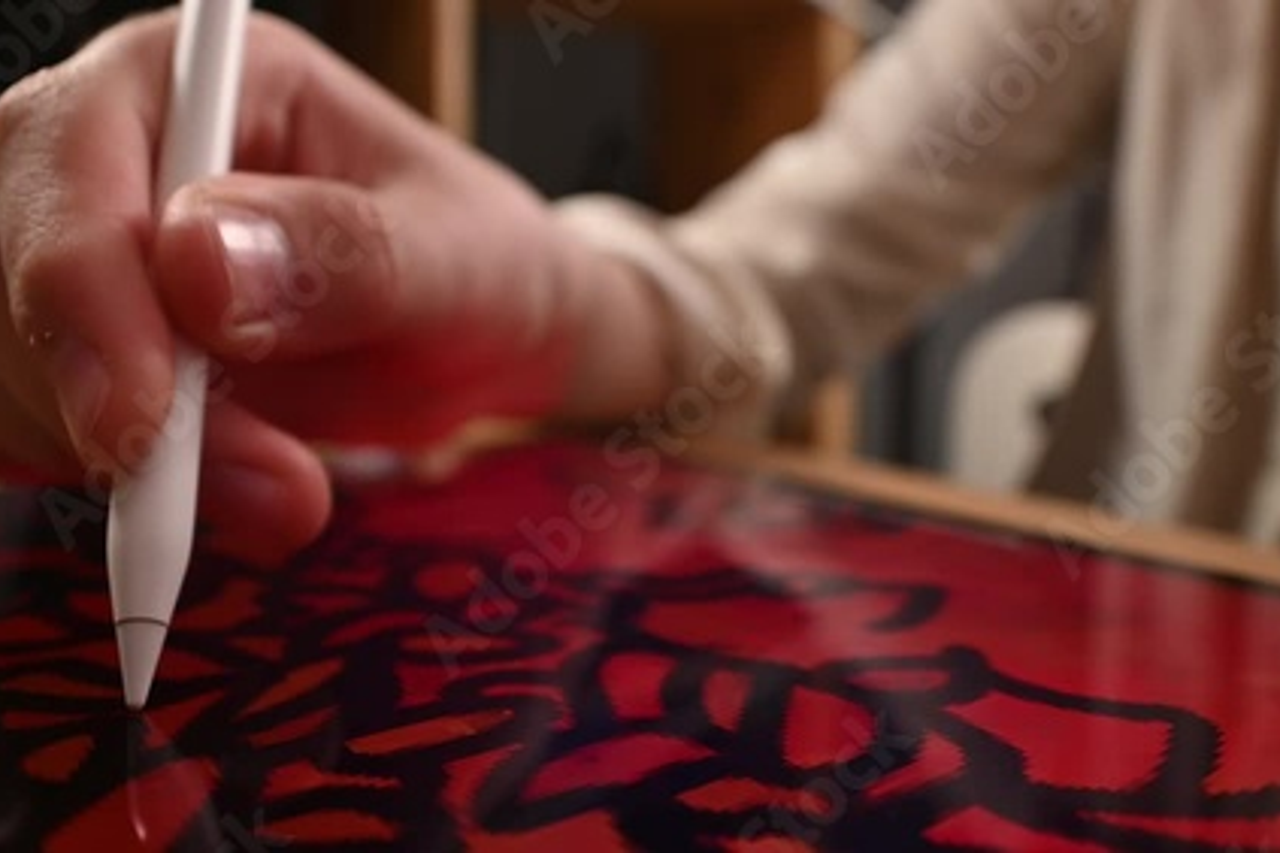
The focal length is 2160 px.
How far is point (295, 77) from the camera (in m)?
0.279
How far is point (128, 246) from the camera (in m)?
0.229
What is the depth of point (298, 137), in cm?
28.0
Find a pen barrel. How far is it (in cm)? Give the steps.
Pixel: (158, 506)
Edge pixels: (131, 618), (195, 352)
Apparent size = sqrt((195 - 131)**2 + (618 - 352)**2) = 274 px
Real size ~ 2.8 cm
Distance = focal length * real size / apparent size = 2160 * 2.8 / 274 = 22.1 cm
